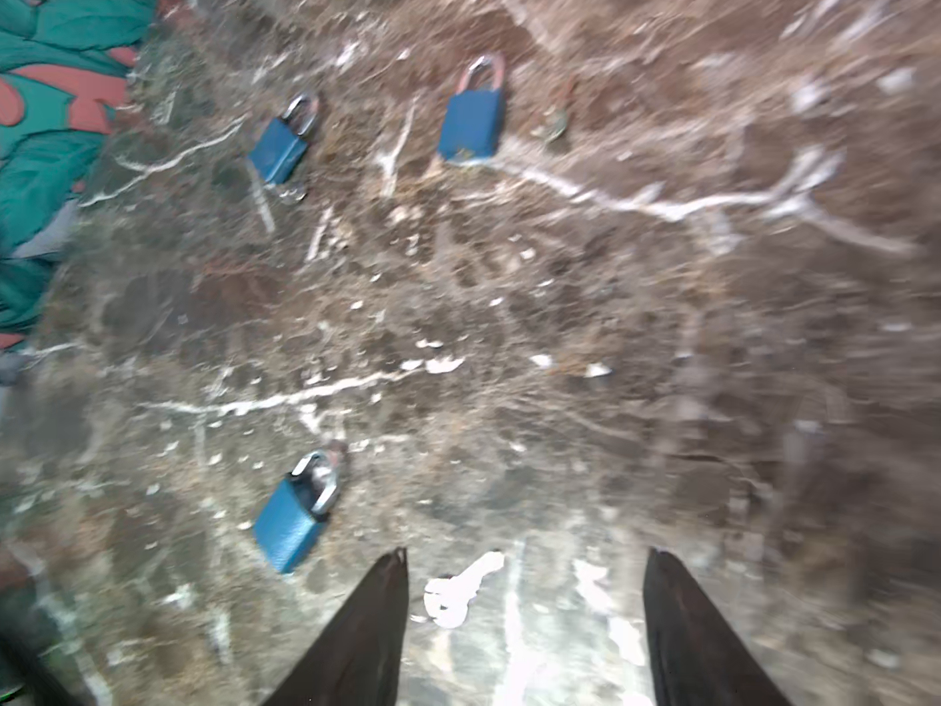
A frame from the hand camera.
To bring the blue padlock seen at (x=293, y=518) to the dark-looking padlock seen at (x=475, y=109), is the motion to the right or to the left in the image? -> right
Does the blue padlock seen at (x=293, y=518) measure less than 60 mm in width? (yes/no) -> yes
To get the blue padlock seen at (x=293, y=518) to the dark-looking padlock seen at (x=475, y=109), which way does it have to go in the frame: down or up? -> up
